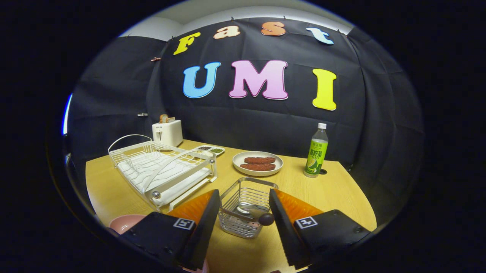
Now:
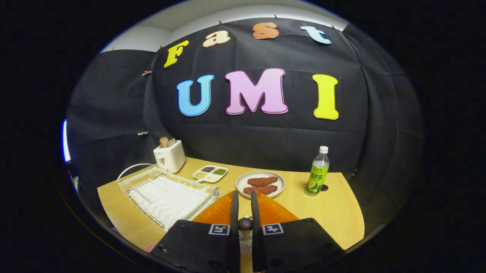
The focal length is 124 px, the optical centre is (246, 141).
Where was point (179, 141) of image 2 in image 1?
[178, 121]
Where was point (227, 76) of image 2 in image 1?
[233, 63]
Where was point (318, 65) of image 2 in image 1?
[319, 62]
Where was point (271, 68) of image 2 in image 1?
[275, 60]
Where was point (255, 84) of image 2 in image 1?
[259, 72]
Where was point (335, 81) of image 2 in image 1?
[334, 76]
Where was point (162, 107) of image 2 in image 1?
[166, 91]
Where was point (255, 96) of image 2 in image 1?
[258, 83]
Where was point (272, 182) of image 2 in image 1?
[269, 162]
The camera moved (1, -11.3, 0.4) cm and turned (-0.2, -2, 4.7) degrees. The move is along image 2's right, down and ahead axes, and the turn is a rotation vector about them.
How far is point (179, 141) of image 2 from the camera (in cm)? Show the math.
Same point in image 1: (178, 121)
Lens distortion: too large to triangulate
Estimated depth: about 68.1 cm
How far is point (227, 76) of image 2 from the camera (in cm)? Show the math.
Same point in image 1: (233, 63)
Lens distortion: too large to triangulate
Estimated depth: about 62.1 cm
